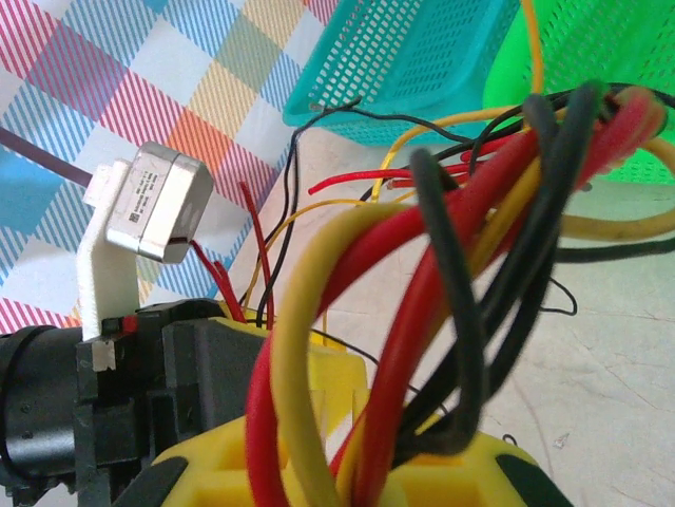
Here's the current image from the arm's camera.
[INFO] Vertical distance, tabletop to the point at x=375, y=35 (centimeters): 4.9
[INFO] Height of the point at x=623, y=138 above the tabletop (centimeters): 23.3
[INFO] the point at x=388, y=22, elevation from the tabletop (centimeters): 4.2
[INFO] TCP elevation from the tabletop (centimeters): 22.1
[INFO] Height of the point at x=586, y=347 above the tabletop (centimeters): 0.0
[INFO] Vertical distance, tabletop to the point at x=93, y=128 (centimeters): 24.9
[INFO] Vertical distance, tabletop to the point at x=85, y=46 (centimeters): 30.1
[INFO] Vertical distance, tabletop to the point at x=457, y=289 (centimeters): 25.1
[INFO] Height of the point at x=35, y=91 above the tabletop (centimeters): 32.1
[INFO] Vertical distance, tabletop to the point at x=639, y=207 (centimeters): 0.0
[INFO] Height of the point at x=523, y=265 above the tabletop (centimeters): 24.2
